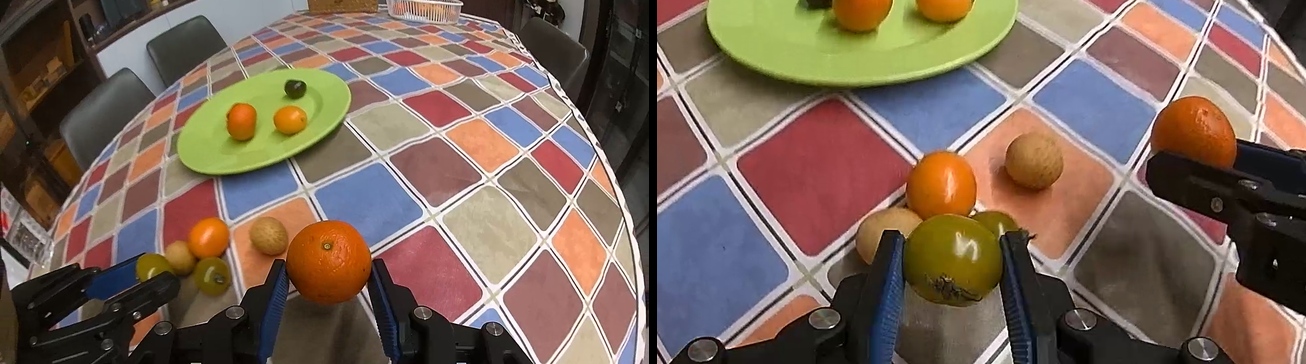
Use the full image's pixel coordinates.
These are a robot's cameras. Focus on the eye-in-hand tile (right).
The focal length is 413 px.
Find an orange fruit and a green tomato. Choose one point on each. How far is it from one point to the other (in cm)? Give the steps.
Orange fruit: pixel (941, 183), depth ≈ 16.4 cm
Green tomato: pixel (954, 258), depth ≈ 10.7 cm
Offset across the image ≈ 1.5 cm
Depth offset = 16.4 - 10.7 = 5.7 cm
Straight-line distance = sqrt(offset across the image^2 + depth offset^2) = sqrt(1.5^2 + 5.7^2) = 5.9 cm
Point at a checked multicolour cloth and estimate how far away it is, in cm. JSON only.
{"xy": [689, 267], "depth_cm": 14.6}
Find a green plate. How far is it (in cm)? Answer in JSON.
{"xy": [770, 32], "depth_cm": 23.6}
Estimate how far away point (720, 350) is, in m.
0.063
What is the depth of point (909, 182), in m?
0.166
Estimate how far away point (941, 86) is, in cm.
23.7
